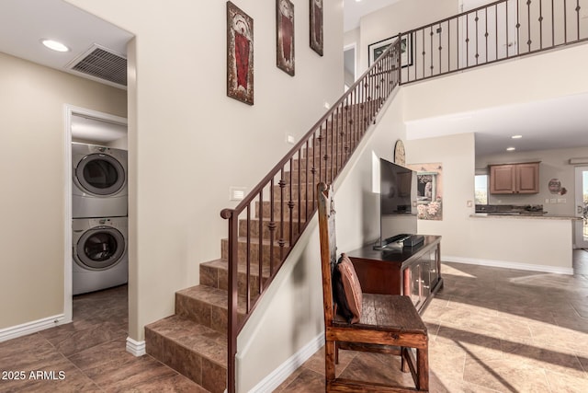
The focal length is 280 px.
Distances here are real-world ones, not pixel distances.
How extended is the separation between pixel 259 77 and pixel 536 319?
154 inches

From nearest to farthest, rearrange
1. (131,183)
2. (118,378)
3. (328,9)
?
1. (118,378)
2. (131,183)
3. (328,9)

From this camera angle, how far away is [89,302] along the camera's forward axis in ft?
10.7

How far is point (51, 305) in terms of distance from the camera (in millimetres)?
2629

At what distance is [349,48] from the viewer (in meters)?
7.28

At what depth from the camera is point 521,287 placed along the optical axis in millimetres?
3912

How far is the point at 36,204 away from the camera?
2541mm

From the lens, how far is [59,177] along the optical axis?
105 inches

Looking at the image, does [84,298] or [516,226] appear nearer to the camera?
[84,298]

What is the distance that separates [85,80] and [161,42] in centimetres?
115

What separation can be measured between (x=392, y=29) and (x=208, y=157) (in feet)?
19.1

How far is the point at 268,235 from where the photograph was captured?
2.67 metres

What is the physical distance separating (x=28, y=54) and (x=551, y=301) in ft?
19.5

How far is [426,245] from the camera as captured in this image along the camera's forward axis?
3234mm

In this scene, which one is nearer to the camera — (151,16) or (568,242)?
(151,16)

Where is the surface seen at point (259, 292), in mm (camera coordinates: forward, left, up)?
(1838, 226, -626)

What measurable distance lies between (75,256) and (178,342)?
7.76ft

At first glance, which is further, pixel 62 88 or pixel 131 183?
pixel 62 88

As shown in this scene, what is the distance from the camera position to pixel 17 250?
245 cm

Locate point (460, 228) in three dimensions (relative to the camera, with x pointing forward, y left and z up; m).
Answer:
(5.56, -3.30, -0.64)

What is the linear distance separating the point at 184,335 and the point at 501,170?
860 centimetres

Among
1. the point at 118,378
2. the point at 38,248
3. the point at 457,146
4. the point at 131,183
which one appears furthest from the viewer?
the point at 457,146

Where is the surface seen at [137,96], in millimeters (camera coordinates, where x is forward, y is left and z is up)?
(2145, 1198, 766)
